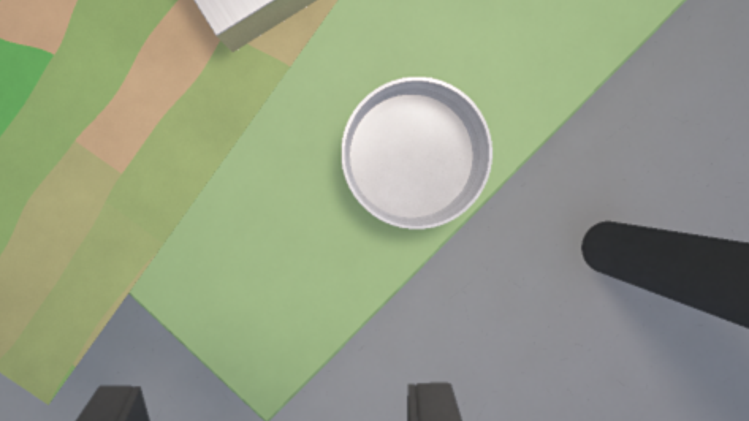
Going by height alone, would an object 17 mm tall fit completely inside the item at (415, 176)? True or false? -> True.
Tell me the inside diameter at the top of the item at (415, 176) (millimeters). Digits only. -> 78
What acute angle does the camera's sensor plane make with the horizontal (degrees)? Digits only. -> 3
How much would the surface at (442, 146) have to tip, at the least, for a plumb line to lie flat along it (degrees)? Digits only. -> 90
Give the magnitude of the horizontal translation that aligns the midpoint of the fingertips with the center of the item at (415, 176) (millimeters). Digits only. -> 78
